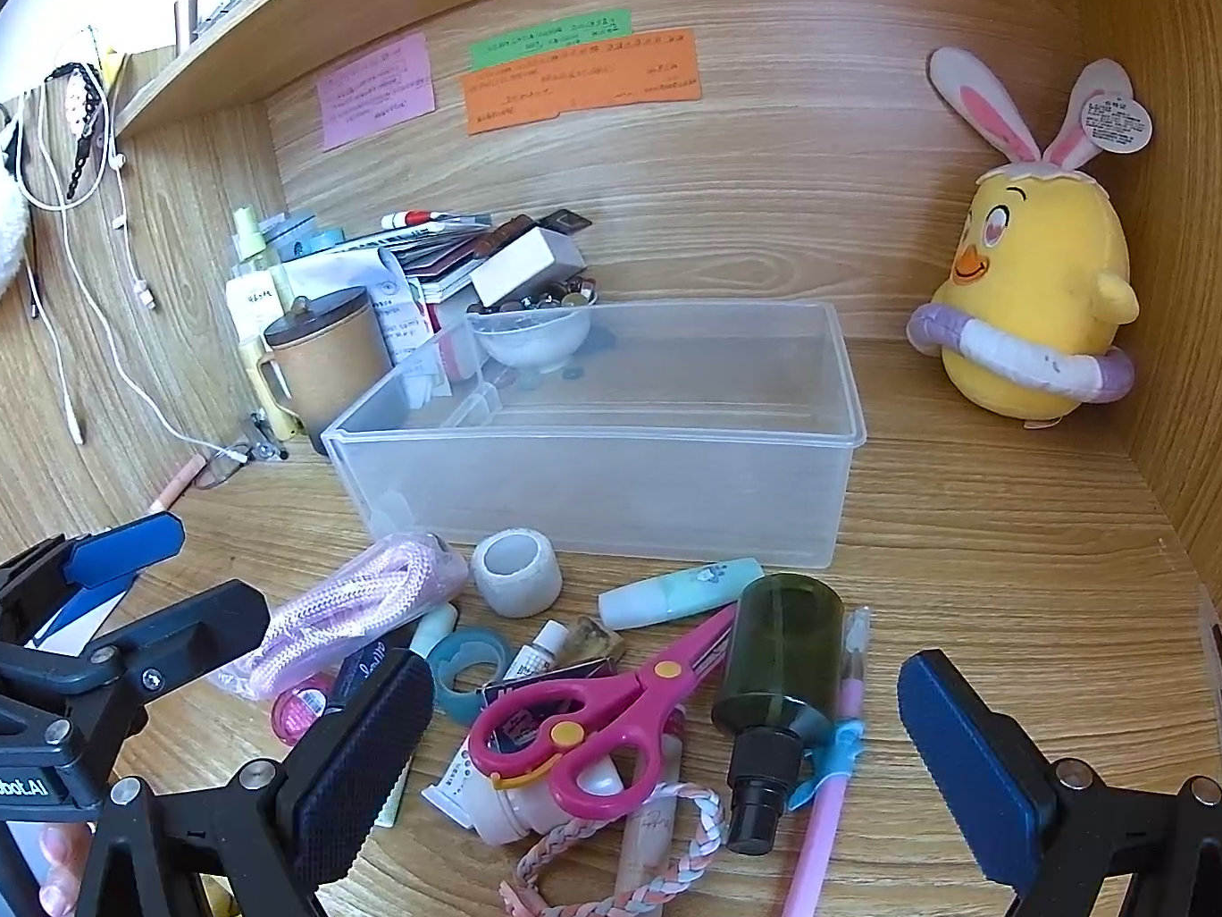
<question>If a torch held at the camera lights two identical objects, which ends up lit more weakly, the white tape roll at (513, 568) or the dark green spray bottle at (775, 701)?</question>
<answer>The white tape roll.</answer>
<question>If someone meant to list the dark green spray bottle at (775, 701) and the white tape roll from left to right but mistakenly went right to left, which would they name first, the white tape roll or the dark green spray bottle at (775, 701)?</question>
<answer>The dark green spray bottle.</answer>
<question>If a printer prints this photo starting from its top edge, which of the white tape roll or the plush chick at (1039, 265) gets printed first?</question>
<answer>The plush chick.</answer>
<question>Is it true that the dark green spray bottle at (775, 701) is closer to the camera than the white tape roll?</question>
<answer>Yes.</answer>
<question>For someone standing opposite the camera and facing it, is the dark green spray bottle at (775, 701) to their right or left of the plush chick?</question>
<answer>Right.</answer>
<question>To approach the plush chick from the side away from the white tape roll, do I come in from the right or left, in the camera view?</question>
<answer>Right.</answer>
